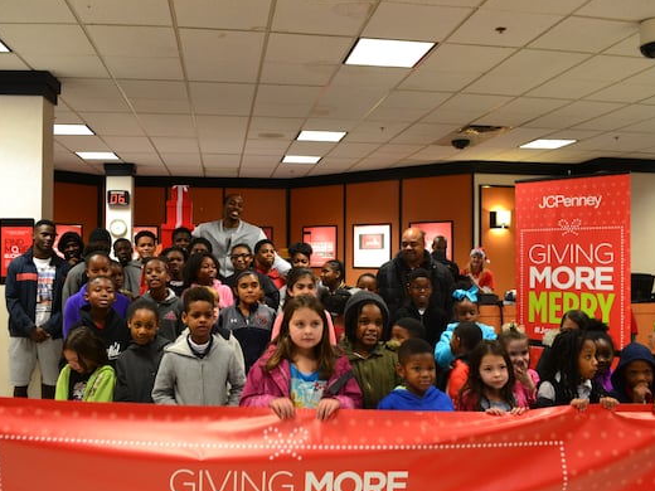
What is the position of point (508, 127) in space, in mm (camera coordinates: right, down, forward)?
(2478, -1616, 7891)

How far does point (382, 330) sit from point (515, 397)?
748 mm

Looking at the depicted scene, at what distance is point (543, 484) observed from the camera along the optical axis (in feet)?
7.10

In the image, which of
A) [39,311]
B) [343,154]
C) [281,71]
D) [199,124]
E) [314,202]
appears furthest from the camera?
[314,202]

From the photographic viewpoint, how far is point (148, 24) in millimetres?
4296

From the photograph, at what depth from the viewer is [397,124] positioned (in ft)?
24.8

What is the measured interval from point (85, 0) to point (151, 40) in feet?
2.58

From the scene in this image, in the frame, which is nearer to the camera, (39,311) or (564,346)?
(564,346)

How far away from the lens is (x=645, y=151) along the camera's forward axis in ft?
31.6

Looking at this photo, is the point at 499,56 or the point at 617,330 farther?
the point at 499,56

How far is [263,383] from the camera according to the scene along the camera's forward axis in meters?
2.42

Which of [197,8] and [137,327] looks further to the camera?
[197,8]

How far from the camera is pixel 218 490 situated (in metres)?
2.04

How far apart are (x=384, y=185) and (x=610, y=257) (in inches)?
312

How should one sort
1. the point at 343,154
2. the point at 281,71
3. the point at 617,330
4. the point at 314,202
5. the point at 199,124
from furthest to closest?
the point at 314,202 → the point at 343,154 → the point at 199,124 → the point at 281,71 → the point at 617,330

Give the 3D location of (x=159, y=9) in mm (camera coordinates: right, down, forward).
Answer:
(-1196, -1679, 4030)

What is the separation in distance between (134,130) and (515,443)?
23.3 ft

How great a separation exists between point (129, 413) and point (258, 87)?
442cm

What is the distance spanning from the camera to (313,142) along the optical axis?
347 inches

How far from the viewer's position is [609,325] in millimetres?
3810

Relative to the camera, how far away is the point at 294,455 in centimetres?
208

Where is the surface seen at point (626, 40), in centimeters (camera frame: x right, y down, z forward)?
(245, -168, 474)

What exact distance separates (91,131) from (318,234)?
18.9ft
